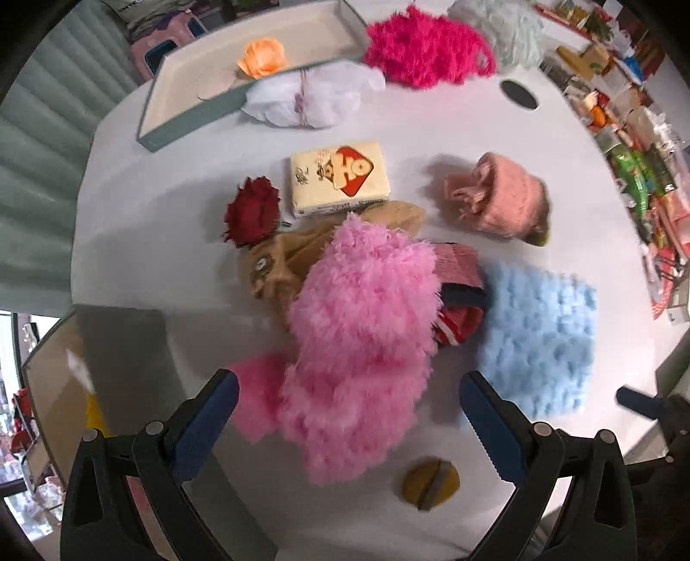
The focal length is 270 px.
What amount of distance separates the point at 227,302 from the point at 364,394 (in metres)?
0.137

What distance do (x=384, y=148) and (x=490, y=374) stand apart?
0.662 feet

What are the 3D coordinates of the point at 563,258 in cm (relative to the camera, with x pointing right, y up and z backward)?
(20.4, 3.4, -18.9)

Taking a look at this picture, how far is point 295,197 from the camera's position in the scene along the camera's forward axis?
185 millimetres

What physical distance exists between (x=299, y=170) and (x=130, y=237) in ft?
0.666

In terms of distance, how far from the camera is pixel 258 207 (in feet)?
0.554

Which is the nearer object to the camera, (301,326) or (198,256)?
(301,326)

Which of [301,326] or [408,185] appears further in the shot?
[408,185]

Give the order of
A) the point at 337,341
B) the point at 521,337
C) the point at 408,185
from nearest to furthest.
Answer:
the point at 337,341 < the point at 521,337 < the point at 408,185

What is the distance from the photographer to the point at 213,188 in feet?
0.692

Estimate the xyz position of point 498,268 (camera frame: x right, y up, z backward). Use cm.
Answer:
(10.3, 1.8, -16.0)

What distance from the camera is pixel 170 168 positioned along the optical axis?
0.713 ft

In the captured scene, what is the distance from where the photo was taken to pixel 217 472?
0.592 feet

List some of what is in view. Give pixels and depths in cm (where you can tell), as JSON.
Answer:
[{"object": "box", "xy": [64, 357]}, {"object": "pink fluffy cloth", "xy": [362, 345], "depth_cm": 12.5}, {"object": "blue mat", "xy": [539, 341], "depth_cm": 17.7}, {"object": "worktop", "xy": [172, 207], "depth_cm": 21.2}]

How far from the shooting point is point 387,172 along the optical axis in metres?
0.204

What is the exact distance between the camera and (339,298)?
0.125 meters

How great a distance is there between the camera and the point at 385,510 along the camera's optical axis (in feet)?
0.581
